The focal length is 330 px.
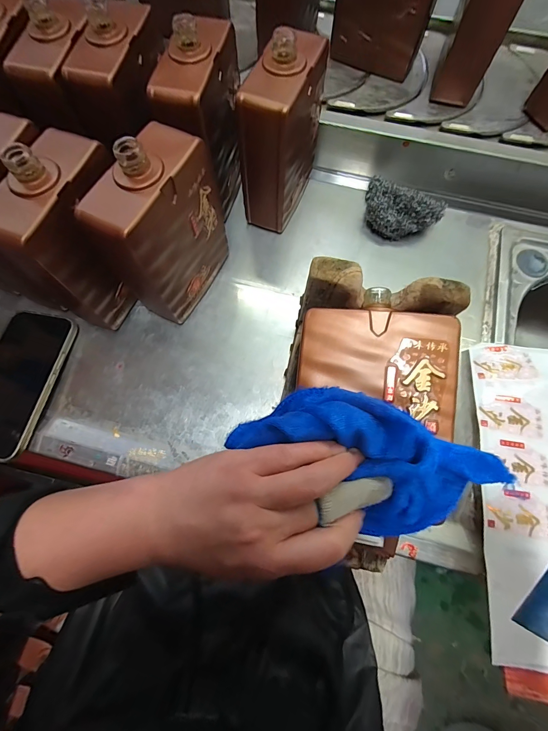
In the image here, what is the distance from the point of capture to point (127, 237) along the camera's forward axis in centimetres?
24.3

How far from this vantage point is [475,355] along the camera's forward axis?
36.4 centimetres

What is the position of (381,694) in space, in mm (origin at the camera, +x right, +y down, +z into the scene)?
(113, 346, 346)

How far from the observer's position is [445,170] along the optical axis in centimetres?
43.8

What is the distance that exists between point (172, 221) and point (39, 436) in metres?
0.259

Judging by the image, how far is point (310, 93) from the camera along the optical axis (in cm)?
31.3

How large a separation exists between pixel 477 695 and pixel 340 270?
1.106 meters

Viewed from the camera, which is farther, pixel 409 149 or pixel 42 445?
pixel 409 149

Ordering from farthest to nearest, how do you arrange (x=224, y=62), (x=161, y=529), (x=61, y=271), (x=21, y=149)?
(x=224, y=62)
(x=61, y=271)
(x=21, y=149)
(x=161, y=529)

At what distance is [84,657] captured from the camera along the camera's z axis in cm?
31.3

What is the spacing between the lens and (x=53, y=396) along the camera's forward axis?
35.6 centimetres

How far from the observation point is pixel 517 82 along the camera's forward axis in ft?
1.494

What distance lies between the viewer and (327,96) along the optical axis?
0.445 metres

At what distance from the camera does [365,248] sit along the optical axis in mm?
416

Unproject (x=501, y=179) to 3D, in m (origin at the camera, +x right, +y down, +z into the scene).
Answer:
(0.295, -0.242, 0.427)

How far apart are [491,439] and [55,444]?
0.441 m

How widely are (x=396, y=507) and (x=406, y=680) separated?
299mm

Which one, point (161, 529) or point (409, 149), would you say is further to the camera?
point (409, 149)

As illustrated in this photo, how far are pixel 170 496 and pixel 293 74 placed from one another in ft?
1.191

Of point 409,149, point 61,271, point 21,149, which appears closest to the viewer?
point 21,149

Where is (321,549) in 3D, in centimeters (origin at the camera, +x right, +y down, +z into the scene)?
(2.7, 10.6, 18.9)

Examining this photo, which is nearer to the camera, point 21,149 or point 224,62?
point 21,149

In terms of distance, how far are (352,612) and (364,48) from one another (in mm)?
696
